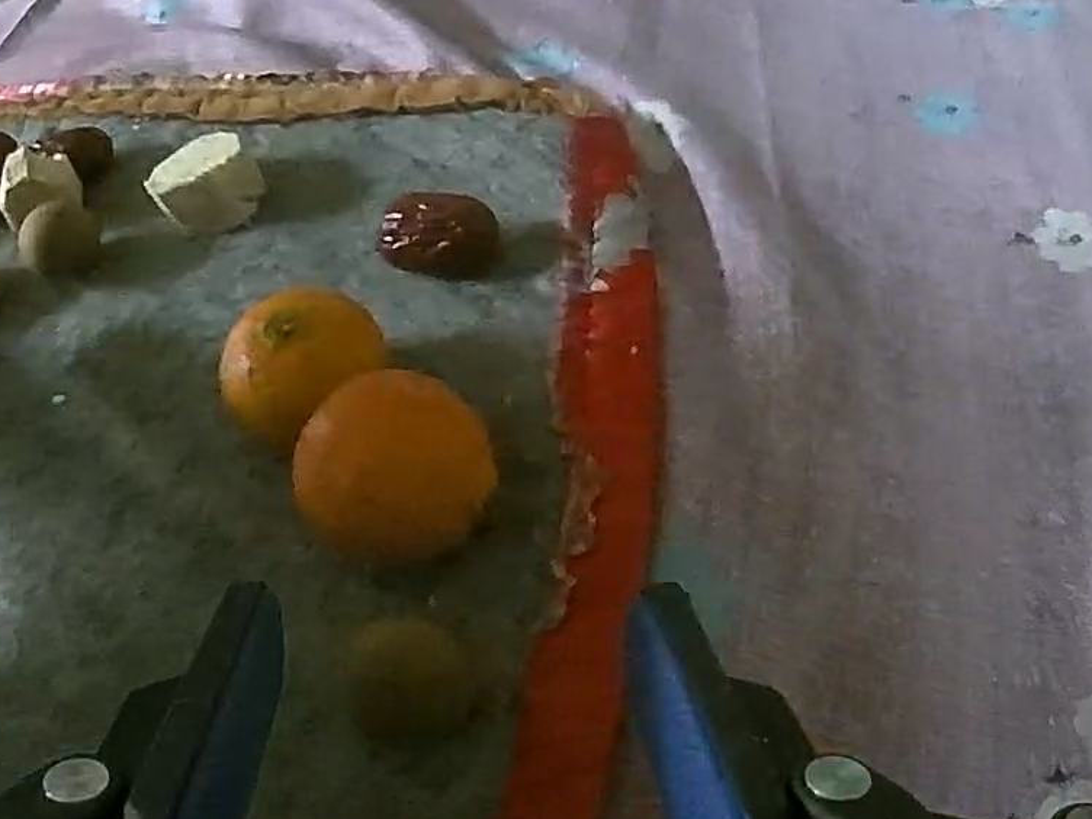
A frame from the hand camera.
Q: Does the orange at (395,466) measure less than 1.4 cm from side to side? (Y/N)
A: N
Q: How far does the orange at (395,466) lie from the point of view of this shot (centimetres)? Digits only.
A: 14.4
